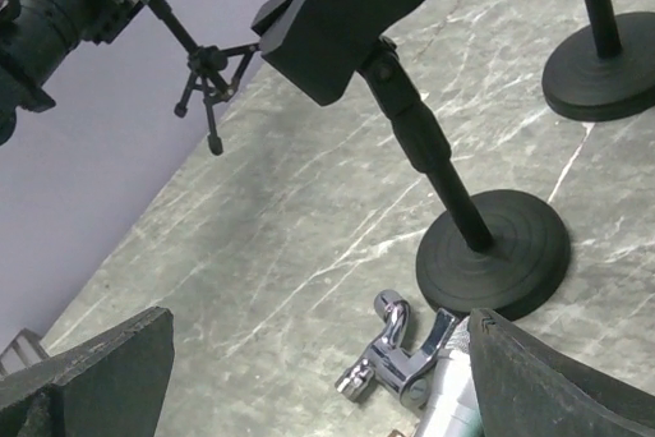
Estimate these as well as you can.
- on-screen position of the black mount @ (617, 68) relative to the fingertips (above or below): above
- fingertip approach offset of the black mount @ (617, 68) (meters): 0.297
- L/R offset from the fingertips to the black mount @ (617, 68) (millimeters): right 217
